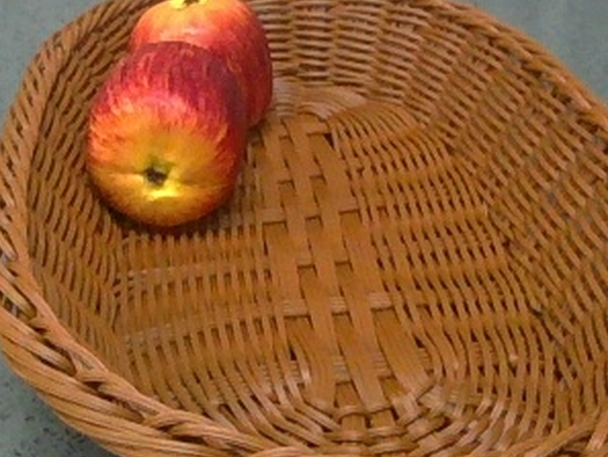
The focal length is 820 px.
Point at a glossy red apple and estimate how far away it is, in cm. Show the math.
Location: (215, 21)
Opposite edges: (157, 4), (272, 80)
Span in pixels = sqrt((272 - 157)^2 + (80 - 4)^2) = 138 px
Real span ≈ 6.3 cm
Distance = focal length * real span / span in pixels = 820 * 6.3 / 138 = 37.4 cm
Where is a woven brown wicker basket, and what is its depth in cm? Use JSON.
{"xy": [392, 359], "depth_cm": 27.9}
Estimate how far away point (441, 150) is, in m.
0.40
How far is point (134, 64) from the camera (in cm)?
32.7
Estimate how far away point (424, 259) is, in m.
0.33
